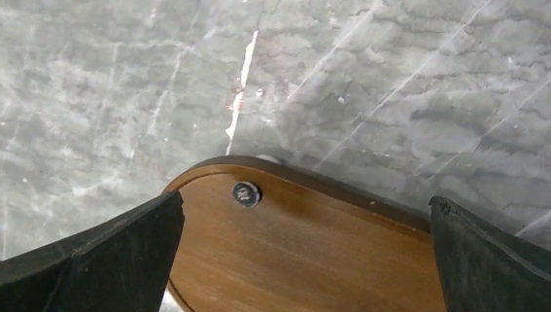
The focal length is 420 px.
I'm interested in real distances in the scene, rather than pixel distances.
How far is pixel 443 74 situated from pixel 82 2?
0.544 ft

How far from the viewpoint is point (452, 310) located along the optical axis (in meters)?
0.118

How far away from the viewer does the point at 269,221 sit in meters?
0.172

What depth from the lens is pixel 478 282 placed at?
0.323 feet

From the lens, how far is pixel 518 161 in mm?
150

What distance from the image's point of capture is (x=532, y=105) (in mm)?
141

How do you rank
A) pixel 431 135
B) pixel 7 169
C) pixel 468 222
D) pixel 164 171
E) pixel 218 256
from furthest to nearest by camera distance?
pixel 7 169, pixel 164 171, pixel 218 256, pixel 431 135, pixel 468 222

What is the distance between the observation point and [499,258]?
0.086 metres

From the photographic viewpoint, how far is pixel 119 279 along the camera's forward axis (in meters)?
0.109

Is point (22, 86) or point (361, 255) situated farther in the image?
point (22, 86)

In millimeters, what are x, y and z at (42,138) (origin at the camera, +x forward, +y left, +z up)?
(250, 130, 10)

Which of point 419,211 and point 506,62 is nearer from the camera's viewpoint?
point 506,62

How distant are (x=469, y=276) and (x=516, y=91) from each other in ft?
0.245

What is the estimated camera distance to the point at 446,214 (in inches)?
4.91

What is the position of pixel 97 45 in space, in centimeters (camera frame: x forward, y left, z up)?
(20.9, 8.4, 5.3)

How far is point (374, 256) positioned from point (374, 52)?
3.04 inches

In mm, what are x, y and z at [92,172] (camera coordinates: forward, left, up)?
(244, 100, -9)

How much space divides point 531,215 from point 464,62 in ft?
0.216

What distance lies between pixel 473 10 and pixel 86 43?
175 millimetres

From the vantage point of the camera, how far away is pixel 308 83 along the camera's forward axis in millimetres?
173

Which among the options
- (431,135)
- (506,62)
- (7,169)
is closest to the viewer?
(506,62)

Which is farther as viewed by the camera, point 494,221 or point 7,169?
point 7,169

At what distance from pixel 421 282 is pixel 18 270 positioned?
126 millimetres
